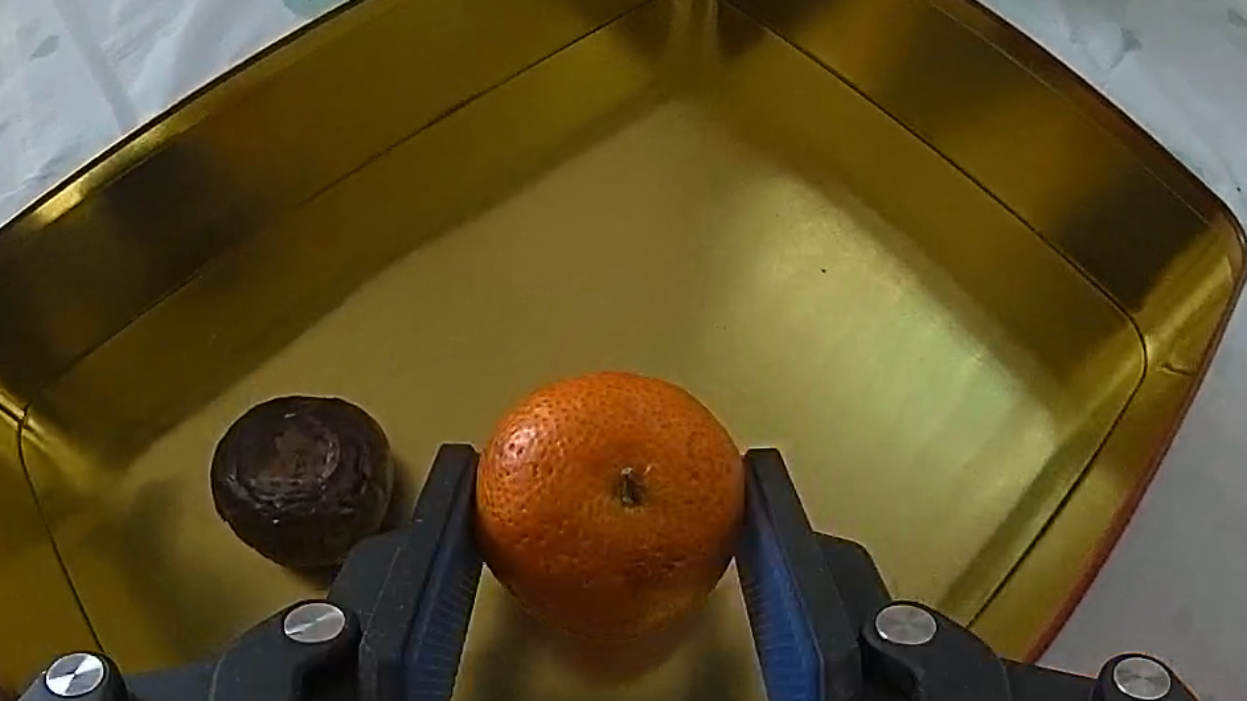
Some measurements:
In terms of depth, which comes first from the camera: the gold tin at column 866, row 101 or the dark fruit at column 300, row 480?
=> The dark fruit.
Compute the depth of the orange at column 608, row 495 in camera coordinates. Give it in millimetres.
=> The depth is 98 millimetres.
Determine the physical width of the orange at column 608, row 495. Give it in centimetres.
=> Around 3.6 centimetres across.
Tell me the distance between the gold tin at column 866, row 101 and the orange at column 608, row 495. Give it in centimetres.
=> approx 15.9 centimetres
